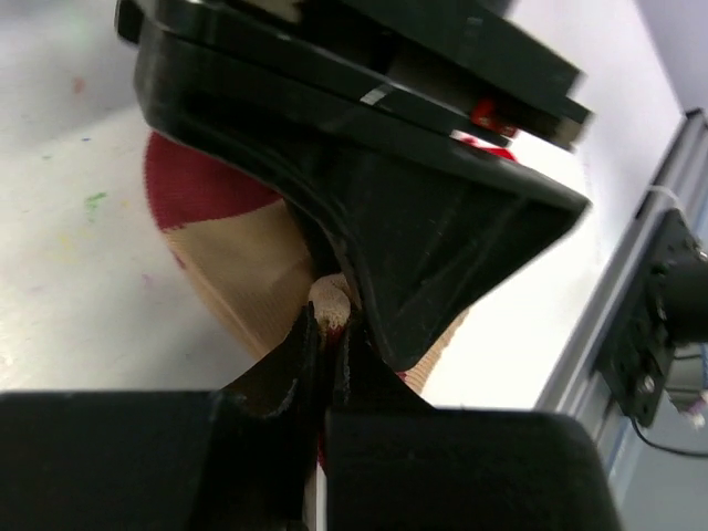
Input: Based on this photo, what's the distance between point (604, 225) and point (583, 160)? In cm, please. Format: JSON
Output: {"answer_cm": 5.2}
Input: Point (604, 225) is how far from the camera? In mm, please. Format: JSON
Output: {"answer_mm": 328}
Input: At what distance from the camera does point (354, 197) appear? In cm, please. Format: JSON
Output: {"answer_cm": 8.5}
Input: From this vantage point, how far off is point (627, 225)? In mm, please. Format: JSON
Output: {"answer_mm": 350}
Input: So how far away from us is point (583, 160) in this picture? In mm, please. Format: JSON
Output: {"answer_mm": 323}
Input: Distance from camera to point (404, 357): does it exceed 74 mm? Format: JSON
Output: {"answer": true}
